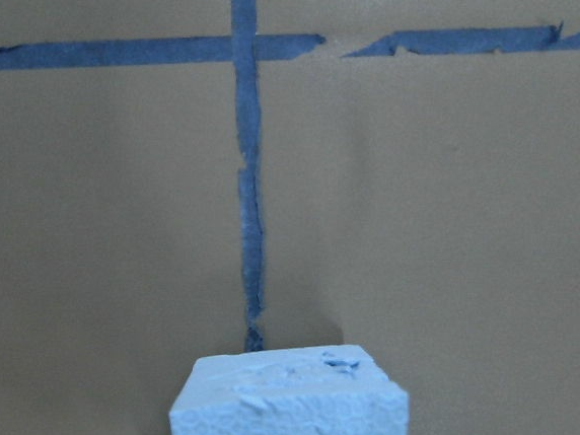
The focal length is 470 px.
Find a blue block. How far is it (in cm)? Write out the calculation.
Position in the image: (312, 412)
Edges: (170, 411), (408, 411)
Size in the image = 408 - 170 = 238 px
True size ≈ 6.3 cm
Depth = focal length × true size / size in the image = 470 × 6.3 / 238 = 12.4 cm
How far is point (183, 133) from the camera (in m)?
0.185
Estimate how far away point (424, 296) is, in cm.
18.7
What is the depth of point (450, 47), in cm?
18.9
